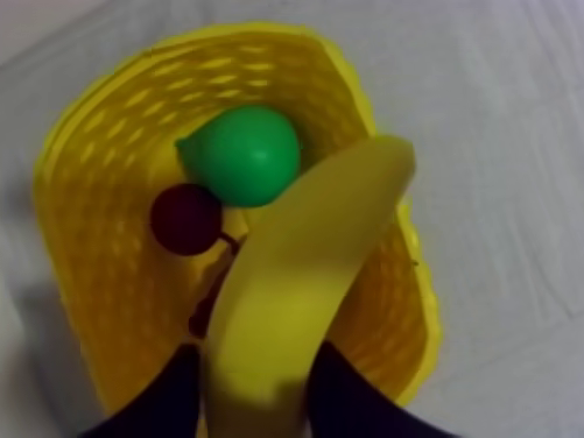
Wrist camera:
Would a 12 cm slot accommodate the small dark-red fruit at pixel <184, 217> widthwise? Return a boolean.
true
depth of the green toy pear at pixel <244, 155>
27.5 cm
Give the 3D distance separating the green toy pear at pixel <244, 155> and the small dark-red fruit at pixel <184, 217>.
6.0 cm
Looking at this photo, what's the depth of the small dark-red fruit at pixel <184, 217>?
30.0 cm
